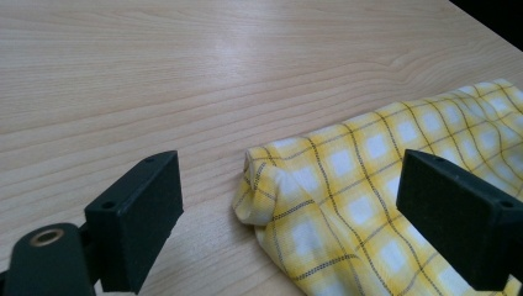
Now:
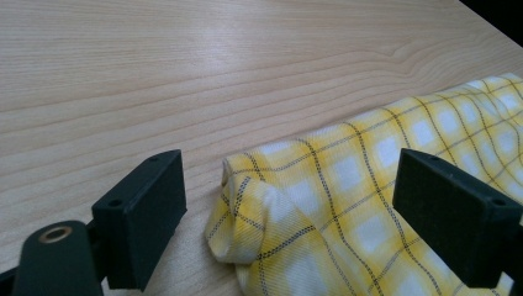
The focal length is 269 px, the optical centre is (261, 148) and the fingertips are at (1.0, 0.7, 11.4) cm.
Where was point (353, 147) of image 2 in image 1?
[346, 142]
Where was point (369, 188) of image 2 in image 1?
[359, 174]
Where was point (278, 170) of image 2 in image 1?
[286, 159]
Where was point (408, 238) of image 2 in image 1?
[392, 215]
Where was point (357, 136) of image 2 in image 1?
[349, 134]
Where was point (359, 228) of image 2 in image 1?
[350, 205]
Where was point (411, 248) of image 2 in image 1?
[394, 223]
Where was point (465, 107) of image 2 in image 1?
[449, 110]
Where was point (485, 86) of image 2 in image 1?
[475, 91]
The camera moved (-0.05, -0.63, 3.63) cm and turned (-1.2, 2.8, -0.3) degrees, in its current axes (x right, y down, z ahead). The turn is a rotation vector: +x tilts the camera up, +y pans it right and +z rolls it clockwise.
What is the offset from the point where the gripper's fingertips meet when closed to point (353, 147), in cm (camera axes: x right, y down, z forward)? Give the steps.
In image 1: (346, 142)
Lens distortion: small
Corrected for the turn = (346, 142) rotated by (1.2, -2.8, 0.3) degrees = (332, 137)
Parallax in x = 332 - 353 = -21 px
Pixels from centre = 332 - 261 = 71 px
Depth = (focal length * move right - pixels from centre * move ahead) / parallax = (269 * (-0.05) - 71 * 3.63) / (-21) = (-13.45 - 257.73) / (-21) = -271.18 / (-21) = 12.9 cm
Right of the camera = (x - centre x) * depth / focal length = (353 - 261) * 12.9 / 269 = 4.4 cm
Down from the camera = (y - centre y) * depth / focal length = (147 - 148) * 12.9 / 269 = 0.0 cm
From the fingertips = (right, down, depth) - fingertips = (4.4, 0.0, 12.9) - (1.0, 0.7, 11.4) = (3.4, -0.7, 1.5) cm
Between the fingers? no
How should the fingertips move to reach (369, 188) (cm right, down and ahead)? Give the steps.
In image 1: (359, 174)
Lens distortion: small
Corrected for the turn = (359, 174) rotated by (1.2, -2.8, 0.3) degrees = (344, 168)
Parallax in x = 344 - 369 = -25 px
Pixels from centre = 344 - 261 = 83 px
Depth = (focal length * move right - pixels from centre * move ahead) / parallax = (269 * (-0.05) - 83 * 3.63) / (-25) = (-13.45 - 301.29) / (-25) = -314.74 / (-25) = 12.6 cm
Right of the camera = (x - centre x) * depth / focal length = (369 - 261) * 12.6 / 269 = 5.1 cm
Down from the camera = (y - centre y) * depth / focal length = (188 - 148) * 12.6 / 269 = 1.9 cm
From the fingertips = (right, down, depth) - fingertips = (5.1, 1.9, 12.6) - (1.0, 0.7, 11.4) = (4.1, 1.2, 1.2) cm
Between the fingers? maybe
